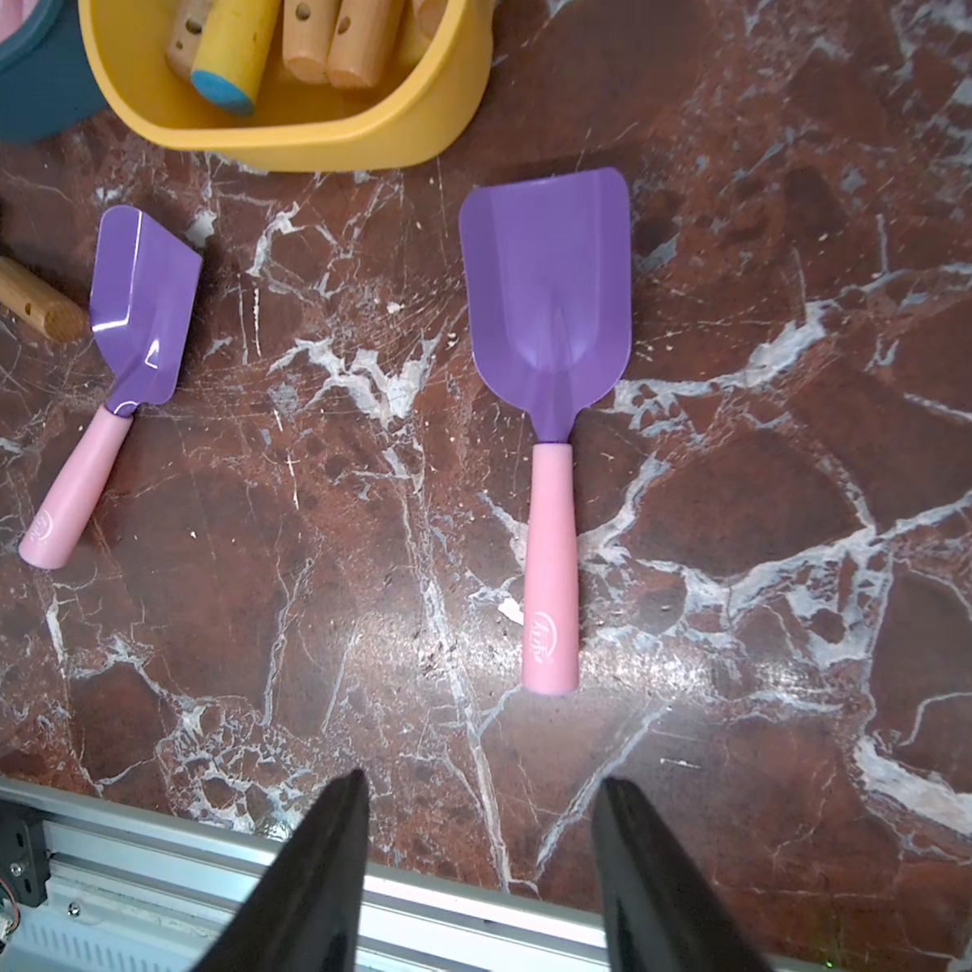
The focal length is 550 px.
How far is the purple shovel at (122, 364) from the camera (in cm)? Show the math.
True size: about 17.9 cm
Edges: (80, 536), (158, 224)
Size in pixels = sqrt((158 - 80)^2 + (536 - 224)^2) = 322 px
Depth = focal length * true size / size in pixels = 550 * 17.9 / 322 = 30.6 cm
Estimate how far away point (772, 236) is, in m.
0.216
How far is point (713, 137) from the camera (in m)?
0.217
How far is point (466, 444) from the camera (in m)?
0.266
